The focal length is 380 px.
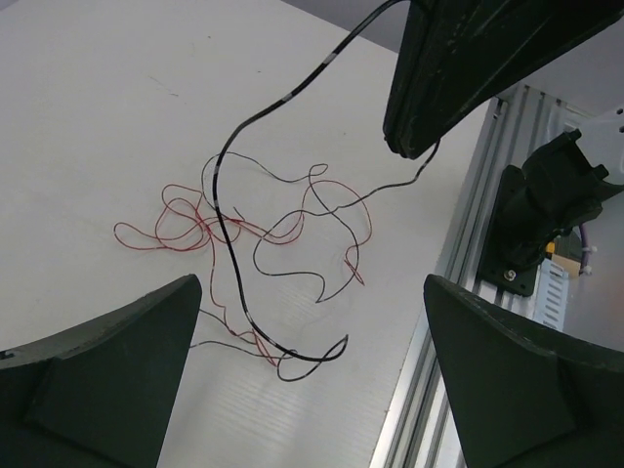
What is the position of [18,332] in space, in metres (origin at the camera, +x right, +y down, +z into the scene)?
(-0.281, 0.094, 0.357)

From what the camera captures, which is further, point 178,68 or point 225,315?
point 178,68

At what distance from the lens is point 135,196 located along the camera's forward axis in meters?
0.446

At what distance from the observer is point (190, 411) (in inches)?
13.67

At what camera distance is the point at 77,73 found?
20.61 inches

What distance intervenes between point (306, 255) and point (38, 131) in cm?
36.4

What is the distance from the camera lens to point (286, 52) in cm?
61.2

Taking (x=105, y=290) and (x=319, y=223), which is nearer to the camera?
(x=105, y=290)

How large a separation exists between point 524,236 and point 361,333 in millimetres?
242

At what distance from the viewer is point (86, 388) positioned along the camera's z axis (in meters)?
0.077

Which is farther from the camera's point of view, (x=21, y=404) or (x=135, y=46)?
(x=135, y=46)

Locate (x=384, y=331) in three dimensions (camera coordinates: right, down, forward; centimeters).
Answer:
(7.5, 10.5, 41.2)

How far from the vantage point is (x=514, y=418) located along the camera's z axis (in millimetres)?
84

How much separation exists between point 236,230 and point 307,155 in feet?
0.478

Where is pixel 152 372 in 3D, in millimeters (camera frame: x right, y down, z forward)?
(-46, 40, 107)

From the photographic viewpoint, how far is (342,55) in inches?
24.78

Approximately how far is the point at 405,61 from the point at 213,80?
50.5cm

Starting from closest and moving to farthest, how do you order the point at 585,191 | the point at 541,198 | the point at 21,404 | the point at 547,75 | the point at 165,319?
1. the point at 21,404
2. the point at 165,319
3. the point at 585,191
4. the point at 541,198
5. the point at 547,75

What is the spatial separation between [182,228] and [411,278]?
0.893 ft

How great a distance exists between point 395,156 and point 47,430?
0.518 meters

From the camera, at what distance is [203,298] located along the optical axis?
0.400 metres

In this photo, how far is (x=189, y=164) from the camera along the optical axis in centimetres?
47.9

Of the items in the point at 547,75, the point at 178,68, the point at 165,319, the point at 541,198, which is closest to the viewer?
the point at 165,319
